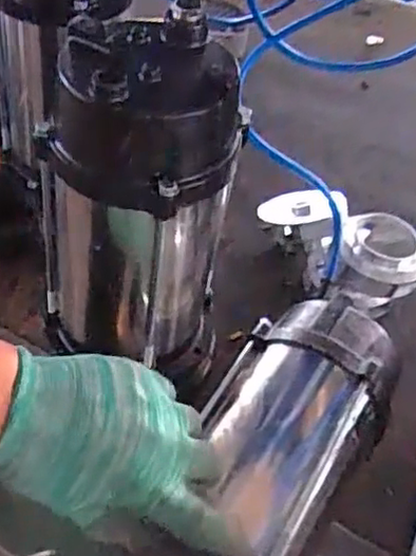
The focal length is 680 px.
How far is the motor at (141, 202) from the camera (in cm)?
50.4
